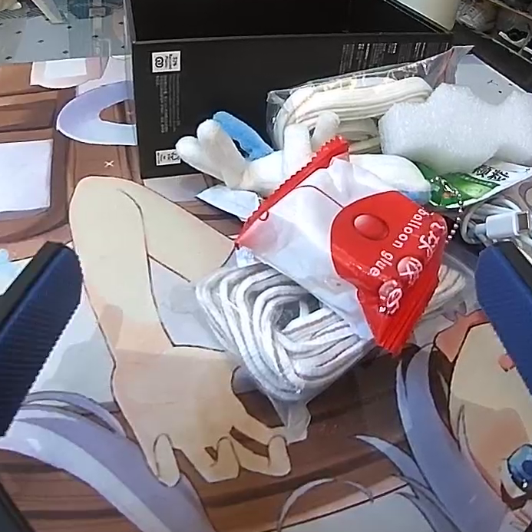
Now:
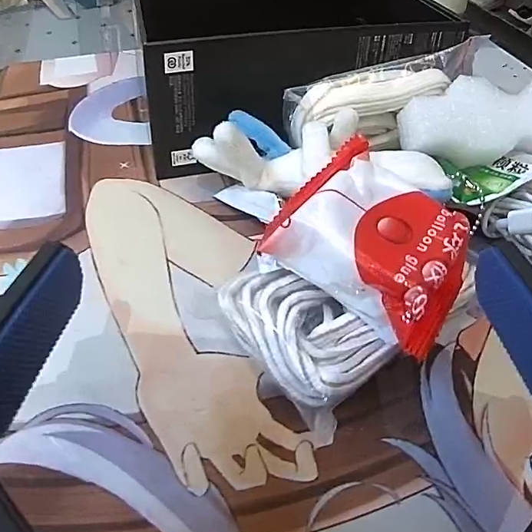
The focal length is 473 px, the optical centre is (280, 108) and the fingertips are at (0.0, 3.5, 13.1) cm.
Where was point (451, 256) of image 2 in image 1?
[427, 253]
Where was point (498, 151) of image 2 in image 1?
[478, 158]
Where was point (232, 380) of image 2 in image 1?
[207, 373]
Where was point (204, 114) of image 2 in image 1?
[189, 114]
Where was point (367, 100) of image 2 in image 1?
[349, 105]
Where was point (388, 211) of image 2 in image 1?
[365, 208]
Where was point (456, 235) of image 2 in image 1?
[432, 233]
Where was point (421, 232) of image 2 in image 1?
[397, 229]
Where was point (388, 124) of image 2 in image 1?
[369, 131]
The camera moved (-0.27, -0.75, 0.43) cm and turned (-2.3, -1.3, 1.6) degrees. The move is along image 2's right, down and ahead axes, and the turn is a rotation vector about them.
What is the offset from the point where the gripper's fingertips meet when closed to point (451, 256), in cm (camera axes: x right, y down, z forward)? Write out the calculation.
In image 1: (427, 253)
Lens distortion: too large to triangulate
Estimated depth ≈ 13.8 cm
Right of the camera ≈ 5.4 cm
Down from the camera ≈ 4.7 cm
From the fingertips = (right, down, depth) − fingertips = (5.4, 4.7, 13.8) − (0.0, 3.5, 13.1) = (5.4, 1.2, 0.7) cm
If I closed now, would that point be between the fingertips? no
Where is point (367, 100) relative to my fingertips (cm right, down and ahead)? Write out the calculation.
In image 1: (349, 105)
Lens distortion: small
Corrected for the turn = (349, 105) rotated by (2.3, 1.3, -1.6) degrees = (360, 84)
Shift in y = 84 − 100 = -16 px
Pixels from centre = 84 − 108 = -24 px
Depth = (focal length × move down − pixels from centre × move ahead) ÷ shift = (473 × (-0.75) − (-24) × 0.43) ÷ (-16) = (-354.75 − (-10.32)) ÷ (-16) = -344.43 ÷ (-16) = 21.5 cm
Right of the camera = (x − centre x) × depth ÷ focal length = (367 − 280) × 21.5 ÷ 473 = 4.0 cm
Down from the camera = (y − centre y) × depth ÷ focal length = (100 − 108) × 21.5 ÷ 473 = -0.4 cm
From the fingertips = (right, down, depth) − fingertips = (4.0, -0.4, 21.5) − (0.0, 3.5, 13.1) = (4.0, -3.9, 8.4) cm
If I closed now, would that point be between the fingertips? no
